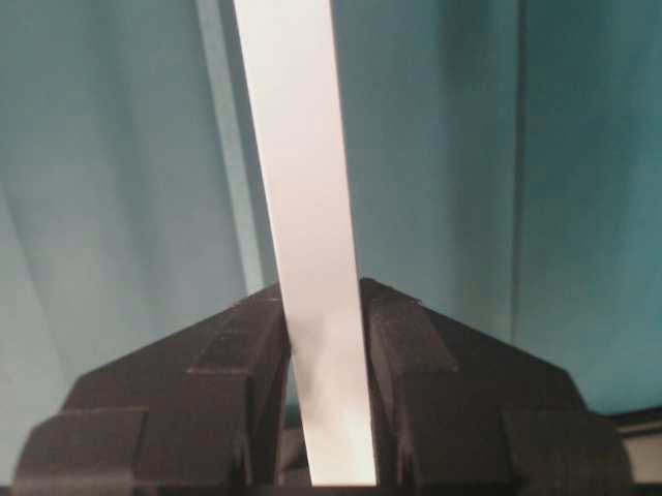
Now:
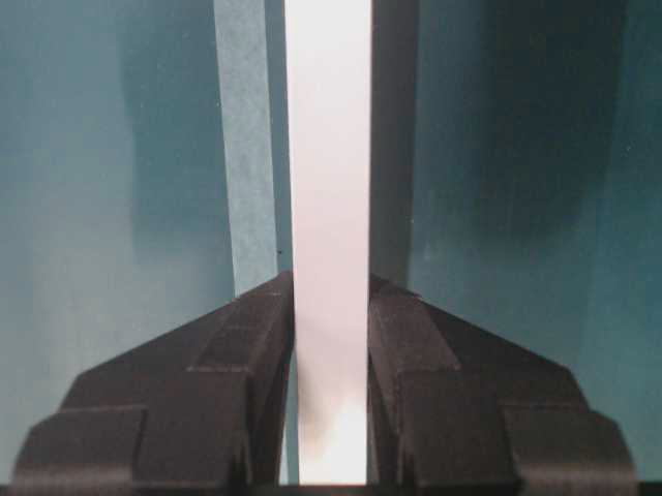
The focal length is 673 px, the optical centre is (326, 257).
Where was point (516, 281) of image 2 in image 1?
hidden
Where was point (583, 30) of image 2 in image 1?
out of view
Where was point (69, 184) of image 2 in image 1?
[142, 50]
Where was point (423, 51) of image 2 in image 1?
out of view
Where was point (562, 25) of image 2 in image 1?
out of view
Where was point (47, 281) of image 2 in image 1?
[135, 94]
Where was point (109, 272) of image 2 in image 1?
[160, 88]
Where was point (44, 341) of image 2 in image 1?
[136, 122]
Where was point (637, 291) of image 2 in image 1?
[383, 78]
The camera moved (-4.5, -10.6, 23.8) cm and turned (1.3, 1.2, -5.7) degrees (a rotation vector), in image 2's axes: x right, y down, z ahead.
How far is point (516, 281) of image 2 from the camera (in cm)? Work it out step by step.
Same point in image 1: hidden, so can't triangulate
Depth ≈ 17.2 cm
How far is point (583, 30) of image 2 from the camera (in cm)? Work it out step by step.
Same point in image 1: out of view, so can't triangulate
Depth ≈ 14.8 cm
